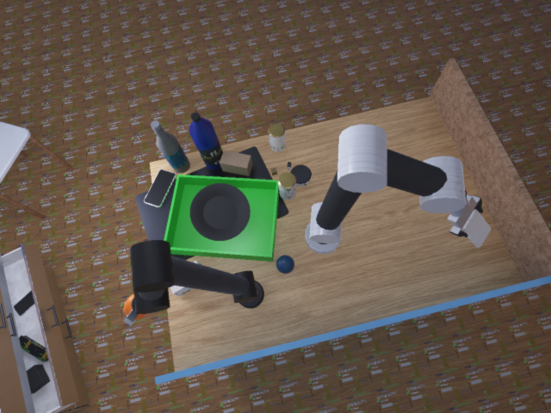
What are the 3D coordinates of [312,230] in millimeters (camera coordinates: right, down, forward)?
(123, 77, 1158)

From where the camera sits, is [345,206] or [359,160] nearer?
[359,160]

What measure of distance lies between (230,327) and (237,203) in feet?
1.469

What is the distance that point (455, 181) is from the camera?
84.7 cm

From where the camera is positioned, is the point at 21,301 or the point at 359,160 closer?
the point at 359,160

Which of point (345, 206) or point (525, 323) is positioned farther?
point (525, 323)

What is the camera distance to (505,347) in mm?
1937

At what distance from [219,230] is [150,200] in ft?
1.116

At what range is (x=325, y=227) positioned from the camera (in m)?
1.119

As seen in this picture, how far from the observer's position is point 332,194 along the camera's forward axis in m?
0.911

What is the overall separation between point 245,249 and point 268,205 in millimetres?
195

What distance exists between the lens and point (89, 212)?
7.765 feet

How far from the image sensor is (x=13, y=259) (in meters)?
1.921

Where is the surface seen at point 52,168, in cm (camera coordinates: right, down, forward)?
(-157.5, -27.1, 250.5)

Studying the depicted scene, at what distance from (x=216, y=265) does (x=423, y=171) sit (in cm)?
82.0

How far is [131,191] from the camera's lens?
7.892ft

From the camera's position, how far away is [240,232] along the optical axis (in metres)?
1.303
